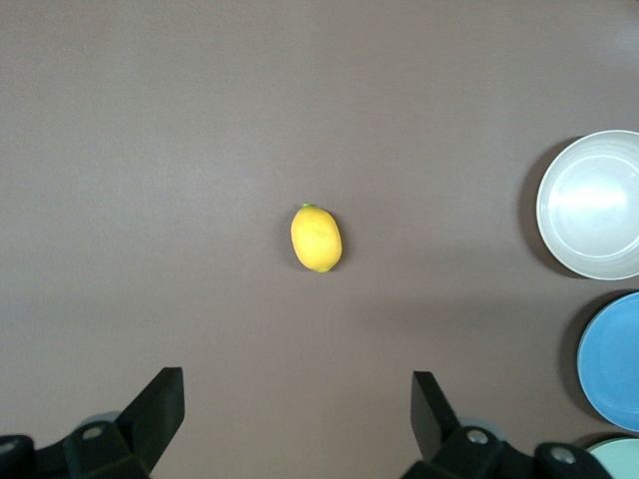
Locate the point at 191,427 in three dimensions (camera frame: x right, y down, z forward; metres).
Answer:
(-0.194, 0.272, 0.567)

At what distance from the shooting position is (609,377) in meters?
0.540

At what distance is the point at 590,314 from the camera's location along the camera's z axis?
54.0 centimetres

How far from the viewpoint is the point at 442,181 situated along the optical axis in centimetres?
53.2

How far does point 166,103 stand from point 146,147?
67 millimetres

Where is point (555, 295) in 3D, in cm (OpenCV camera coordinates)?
(32.7, 7.3, 53.9)

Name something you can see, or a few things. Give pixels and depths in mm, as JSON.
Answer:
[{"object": "lemon", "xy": [317, 238], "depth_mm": 482}]

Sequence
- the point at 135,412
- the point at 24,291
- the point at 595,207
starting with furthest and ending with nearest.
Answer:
the point at 24,291
the point at 595,207
the point at 135,412

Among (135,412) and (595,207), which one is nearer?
(135,412)

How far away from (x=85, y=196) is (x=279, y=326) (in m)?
0.332

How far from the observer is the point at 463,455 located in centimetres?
9.7

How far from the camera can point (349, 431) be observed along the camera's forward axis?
56.1cm

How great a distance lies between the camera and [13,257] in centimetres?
55.5

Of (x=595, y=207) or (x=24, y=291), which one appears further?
(x=24, y=291)

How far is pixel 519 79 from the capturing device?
51.9 centimetres

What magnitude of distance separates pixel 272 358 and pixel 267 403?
0.068 meters

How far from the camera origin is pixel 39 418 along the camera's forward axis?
573 mm

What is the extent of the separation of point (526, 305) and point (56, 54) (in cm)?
74.5
